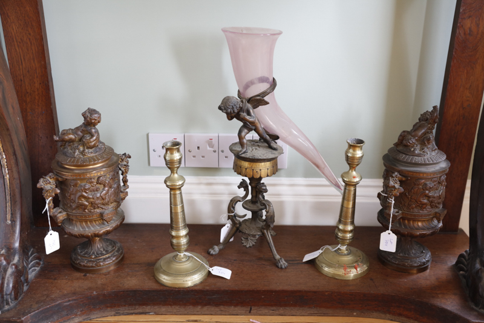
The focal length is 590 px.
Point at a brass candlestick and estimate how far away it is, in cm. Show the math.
Pixel: (178, 232)
Opposite edges: (171, 141), (182, 286)
Span in the image = √((182 - 171)² + (286 - 141)²) = 145 px
Actual span ≈ 28.5 cm
Depth = focal length × actual span / span in the image = 590 × 28.5 / 145 = 116.0 cm
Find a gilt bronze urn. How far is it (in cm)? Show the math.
Pixel: (414, 194)
Opposite edges: (404, 271), (422, 113)
Span in the image = √((422 - 404)² + (271 - 113)²) = 159 px
Actual span ≈ 30.6 cm
Depth = focal length × actual span / span in the image = 590 × 30.6 / 159 = 113.5 cm
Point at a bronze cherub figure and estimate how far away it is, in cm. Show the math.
Pixel: (245, 118)
Opposite edges: (232, 96), (273, 149)
Span in the image = √((273 - 232)² + (149 - 96)²) = 67 px
Actual span ≈ 12.9 cm
Depth = focal length × actual span / span in the image = 590 × 12.9 / 67 = 113.6 cm
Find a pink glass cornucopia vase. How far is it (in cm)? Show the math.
Pixel: (258, 80)
Opposite edges: (233, 26), (340, 193)
Span in the image = √((340 - 233)² + (193 - 26)²) = 198 px
Actual span ≈ 39.0 cm
Depth = focal length × actual span / span in the image = 590 × 39.0 / 198 = 116.2 cm
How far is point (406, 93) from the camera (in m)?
1.258
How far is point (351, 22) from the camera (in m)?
1.210
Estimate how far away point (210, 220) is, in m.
1.359
